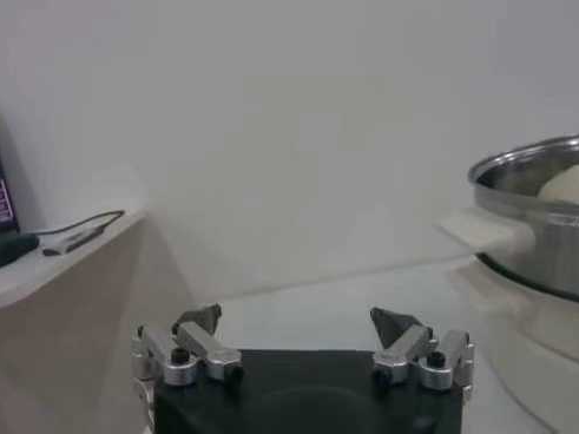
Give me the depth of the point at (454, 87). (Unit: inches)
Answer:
25.1 inches
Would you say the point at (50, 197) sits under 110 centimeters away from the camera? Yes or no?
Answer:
yes
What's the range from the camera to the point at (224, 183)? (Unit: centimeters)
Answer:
70.4 centimeters
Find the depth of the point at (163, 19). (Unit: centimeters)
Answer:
64.8 centimeters
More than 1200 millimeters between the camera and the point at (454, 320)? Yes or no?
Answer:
no
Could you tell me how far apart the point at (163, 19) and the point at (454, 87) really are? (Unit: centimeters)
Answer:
49.4 centimeters
